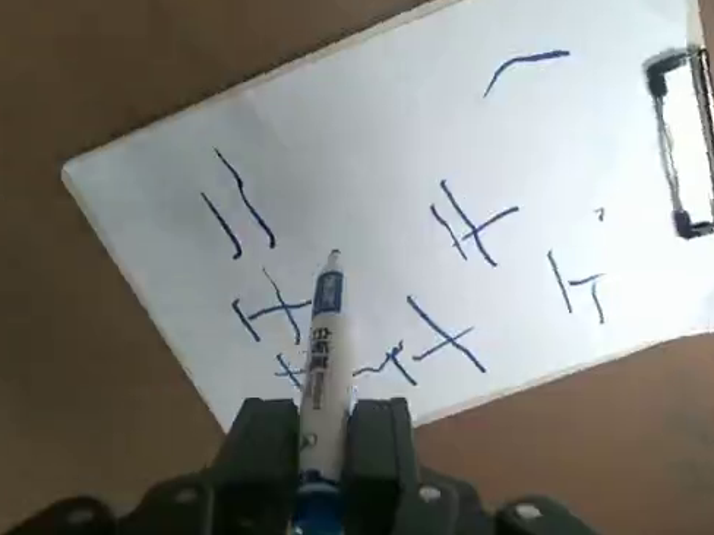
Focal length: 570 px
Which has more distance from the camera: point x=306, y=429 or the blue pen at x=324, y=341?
The blue pen at x=324, y=341, I'd say.
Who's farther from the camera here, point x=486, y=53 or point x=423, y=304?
My answer is point x=423, y=304.
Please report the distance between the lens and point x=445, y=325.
Looks like 12.5 inches.
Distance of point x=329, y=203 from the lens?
Close to 11.3 inches.
